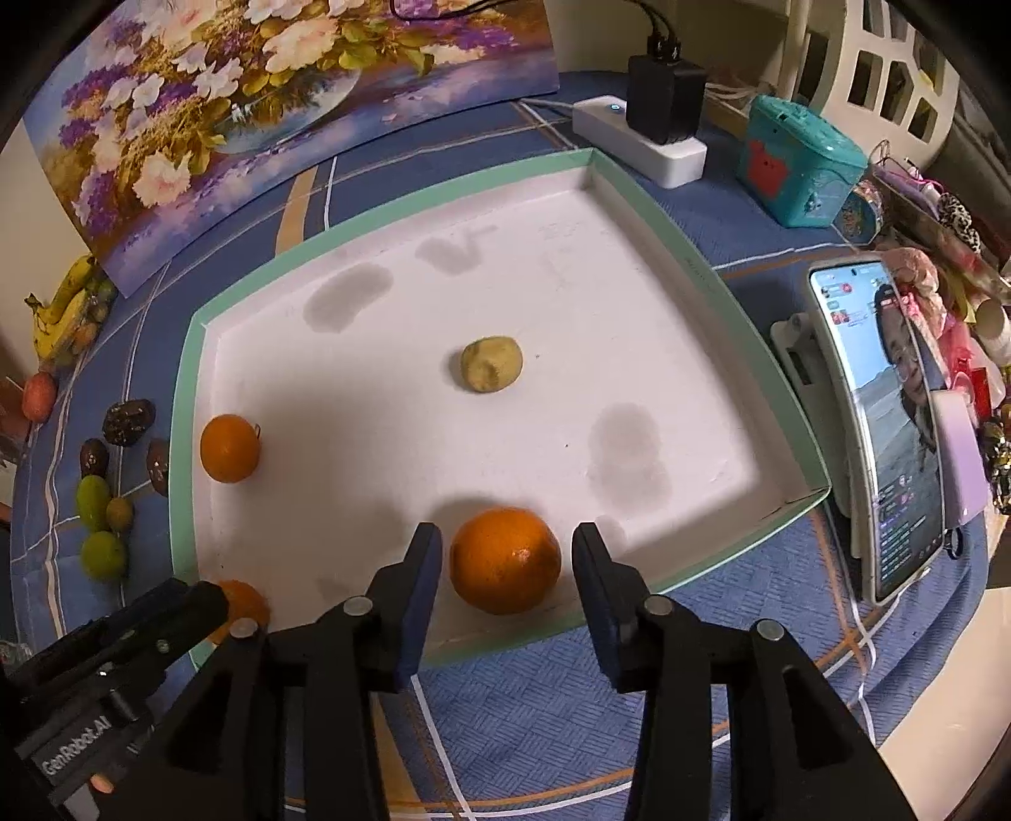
If you guide a person facing the camera toward the stand at (832, 421) by clock directions, with 12 straight ahead, is it closer to 9 o'clock or 3 o'clock? Format: JSON
Answer:
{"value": "9 o'clock"}
With the least rotation, the arm should get the stand at (832, 421) off the edge of the image. Should the camera yaw left or right? Format: JSON
Answer:
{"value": "left"}
